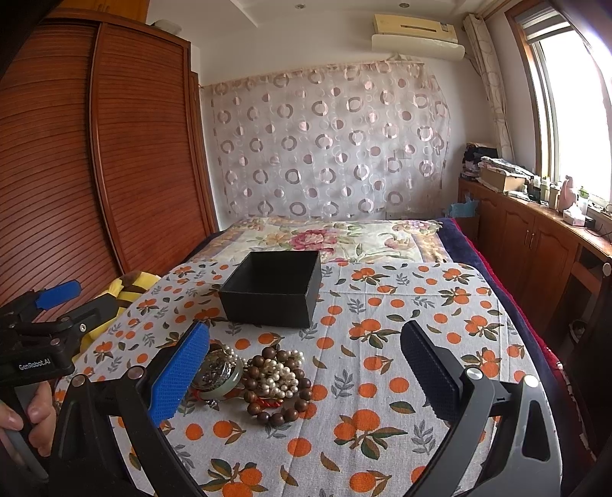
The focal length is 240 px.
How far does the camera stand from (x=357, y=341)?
10.93 inches

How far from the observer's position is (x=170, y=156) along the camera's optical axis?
1.045 meters

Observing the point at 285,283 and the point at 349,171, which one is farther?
the point at 349,171

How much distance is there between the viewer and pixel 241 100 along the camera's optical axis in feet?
6.084

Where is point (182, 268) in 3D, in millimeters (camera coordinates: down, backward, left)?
(26, -523, 300)

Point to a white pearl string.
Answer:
(279,373)

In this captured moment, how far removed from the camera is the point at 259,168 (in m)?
2.151

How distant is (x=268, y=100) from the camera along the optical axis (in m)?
1.828

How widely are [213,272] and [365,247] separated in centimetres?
84.2

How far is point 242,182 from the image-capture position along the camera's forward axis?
2238 millimetres

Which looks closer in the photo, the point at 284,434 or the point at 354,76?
the point at 284,434

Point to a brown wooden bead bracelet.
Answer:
[281, 411]

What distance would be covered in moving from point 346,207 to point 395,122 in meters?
0.949

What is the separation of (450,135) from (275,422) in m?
2.380

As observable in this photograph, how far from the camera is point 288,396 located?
20.8 cm

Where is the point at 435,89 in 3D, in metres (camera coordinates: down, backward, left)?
(-1.531, -1.478, -1.181)

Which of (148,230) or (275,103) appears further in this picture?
(275,103)

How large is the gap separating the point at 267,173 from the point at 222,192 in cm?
54.6

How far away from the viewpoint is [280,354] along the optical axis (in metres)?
0.241
